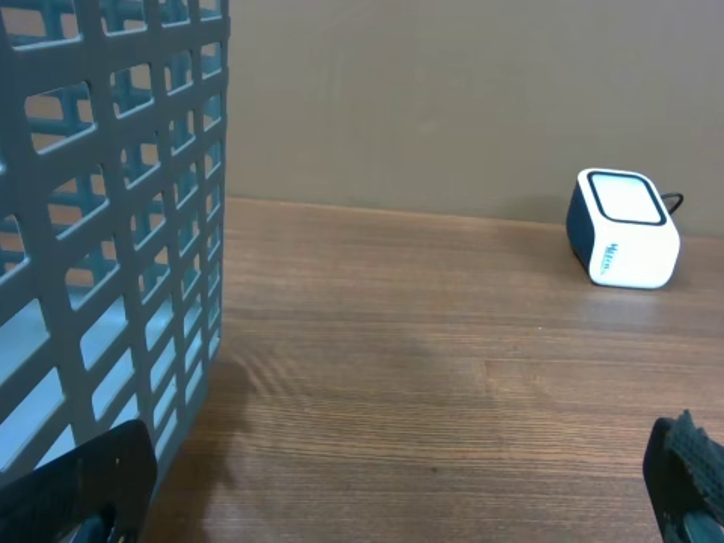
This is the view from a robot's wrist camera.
[request] Please report the distance between the lens and the point at <481, 359>. Round it.
[reply] Depth: 38cm.
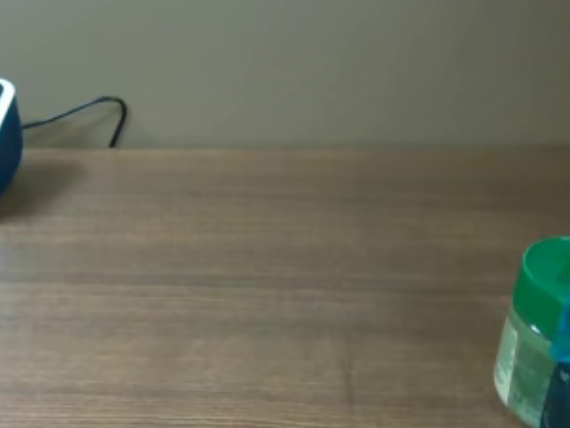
[request] Please report the distance between the lens and the point at <46, 226>. Round it.
[reply] Depth: 49cm.
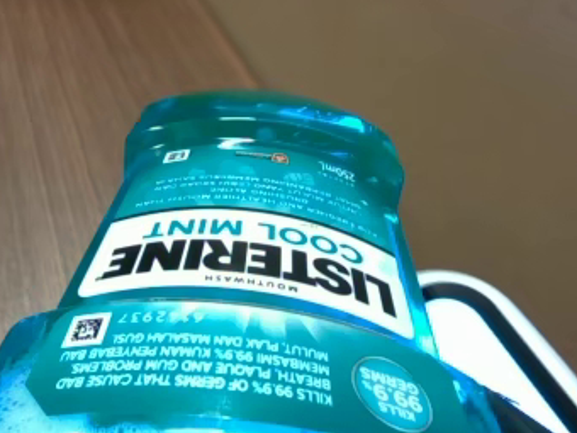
[request] Please report the distance between the lens and the point at <219, 158>. Round it.
[reply] Depth: 11cm.
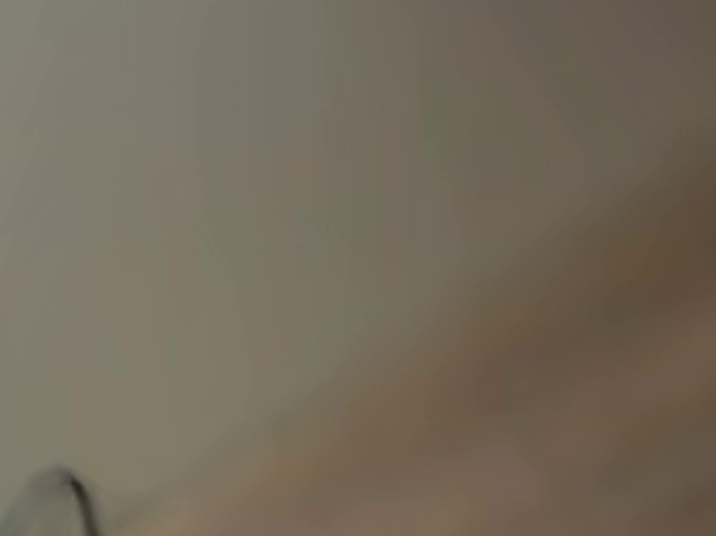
[request] Please report the distance between the lens and the point at <412, 171>. Round it.
[reply] Depth: 64cm.
